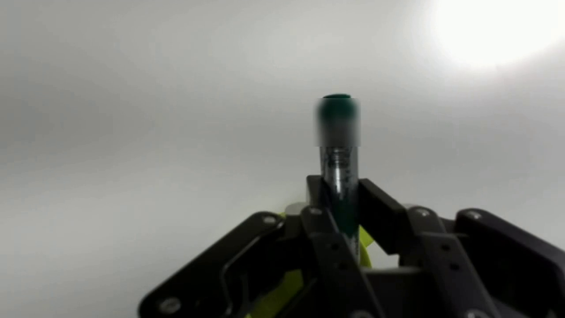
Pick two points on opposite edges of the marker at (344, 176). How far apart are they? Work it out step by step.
Physical size ≈ 1.7 cm
Endpoints: (322, 176), (358, 176)
Size in pixels = 358 - 322 = 36 px
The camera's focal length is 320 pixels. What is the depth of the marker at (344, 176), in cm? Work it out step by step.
Distance from the camera = focal length × physical size / size in pixels = 320 × 1.7 / 36 = 15.1 cm
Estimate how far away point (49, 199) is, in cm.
24.1
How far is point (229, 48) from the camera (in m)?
0.321
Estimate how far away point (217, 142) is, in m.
0.292
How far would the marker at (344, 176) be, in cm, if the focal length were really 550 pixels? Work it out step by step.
Distance from the camera = focal length × physical size / size in pixels = 550 × 1.7 / 36 = 26.0 cm
